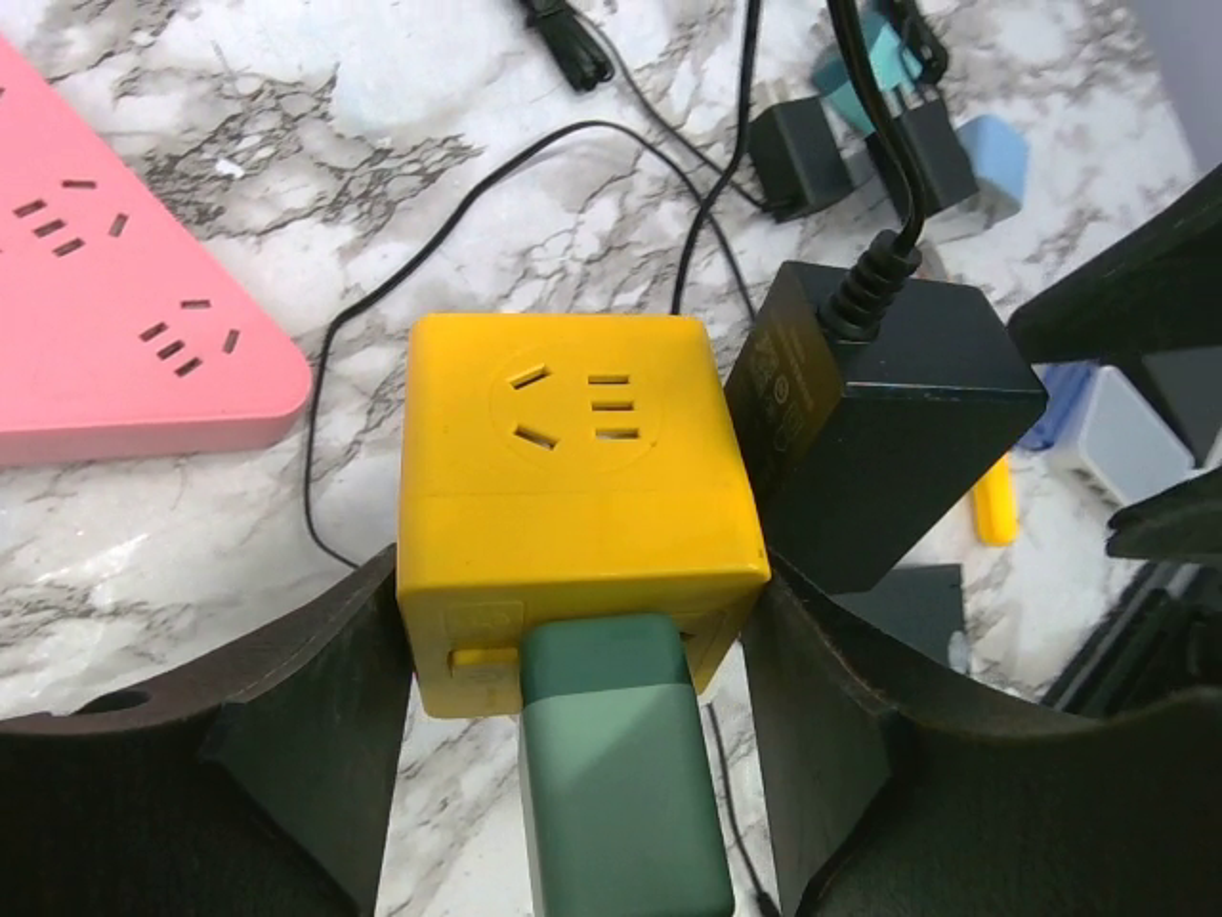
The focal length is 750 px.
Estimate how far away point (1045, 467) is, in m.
0.439
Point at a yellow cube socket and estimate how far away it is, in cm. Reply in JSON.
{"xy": [573, 488], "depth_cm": 12.0}
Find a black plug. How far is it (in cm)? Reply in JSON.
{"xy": [867, 432], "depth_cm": 12.2}
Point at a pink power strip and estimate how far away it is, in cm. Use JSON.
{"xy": [115, 325], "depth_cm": 19.9}
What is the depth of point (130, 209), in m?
0.209
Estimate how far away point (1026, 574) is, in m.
0.419
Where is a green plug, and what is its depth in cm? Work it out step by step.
Location: (619, 784)
Opposite edges: (522, 781), (706, 762)
Apparent span = √((706 − 522)² + (781 − 762)²) = 185 px
Actual span ≈ 2.7 cm
Distance = focal length × actual span ÷ apparent span = 750 × 2.7 ÷ 185 = 10.9 cm
